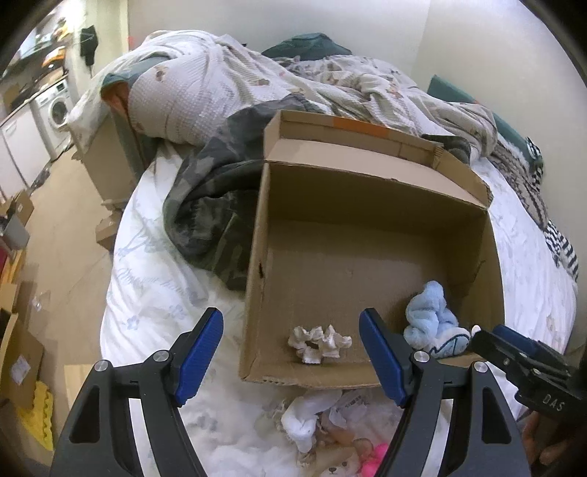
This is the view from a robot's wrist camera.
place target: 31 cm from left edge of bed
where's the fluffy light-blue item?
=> It's inside the open cardboard box, on the right side.
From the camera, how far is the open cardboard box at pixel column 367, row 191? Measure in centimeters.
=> 22.0 cm or so.
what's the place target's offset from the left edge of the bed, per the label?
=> The label puts it at 31 cm from the left edge of the bed.
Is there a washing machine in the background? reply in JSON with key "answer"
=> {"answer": "yes"}
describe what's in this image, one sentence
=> Two black gripper arms reach over a bed with an open cardboard box holding a couple of small soft items, with more small items in front of it and rumpled fabric piled behind.
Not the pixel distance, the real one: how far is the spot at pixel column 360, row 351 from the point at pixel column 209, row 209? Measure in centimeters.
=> Close to 25.0 cm.
